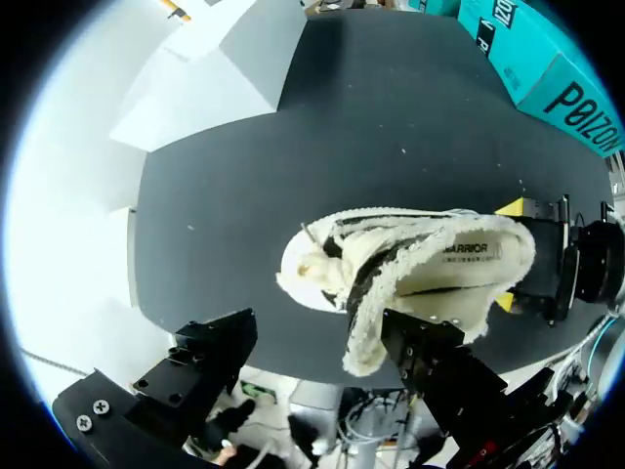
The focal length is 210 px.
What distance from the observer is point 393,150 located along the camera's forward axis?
207 mm

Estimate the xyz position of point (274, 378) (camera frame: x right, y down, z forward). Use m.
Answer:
(-0.271, 0.859, 1.057)

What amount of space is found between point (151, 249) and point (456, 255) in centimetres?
50.3

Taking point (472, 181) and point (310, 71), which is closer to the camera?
point (472, 181)

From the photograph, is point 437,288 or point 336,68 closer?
point 437,288

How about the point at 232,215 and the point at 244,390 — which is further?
the point at 244,390

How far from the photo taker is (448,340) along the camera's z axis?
0.198 ft

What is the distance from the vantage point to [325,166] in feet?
0.749

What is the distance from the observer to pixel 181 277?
0.294 metres

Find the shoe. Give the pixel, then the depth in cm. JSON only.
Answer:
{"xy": [431, 265], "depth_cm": 17.4}

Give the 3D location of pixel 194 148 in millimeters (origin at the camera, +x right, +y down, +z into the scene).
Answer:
(-219, -164, 292)

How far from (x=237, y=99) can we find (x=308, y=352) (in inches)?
13.35

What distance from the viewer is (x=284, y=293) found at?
24.0 centimetres

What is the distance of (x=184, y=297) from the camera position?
29.3 centimetres

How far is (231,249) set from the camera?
26.2cm

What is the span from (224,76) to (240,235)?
0.670 ft

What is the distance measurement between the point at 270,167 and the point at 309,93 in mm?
123

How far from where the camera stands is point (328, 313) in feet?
0.739
